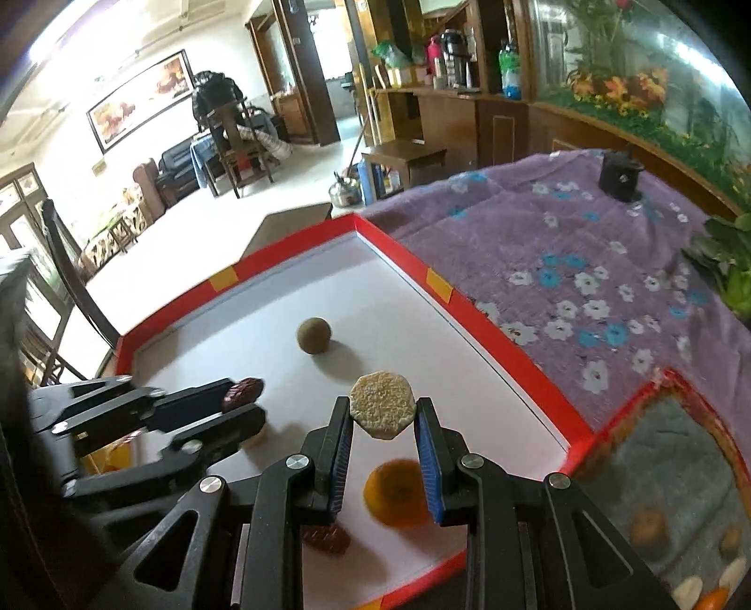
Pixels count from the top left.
Prompt: Do you know how wide the brown ball at <314, 333> is? I need it in cm. Answer in JSON.
Response: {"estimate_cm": 2.2}

Prompt: Give the depth of the brown ball at <314, 333> relative to the camera. I need it in cm. Answer in JSON.
Response: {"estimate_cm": 17.4}

Prompt: How far are the orange at <394, 494> and the brown ball at <314, 333> from each other? I need it in cm. Answer in JSON.
Response: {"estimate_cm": 10.6}

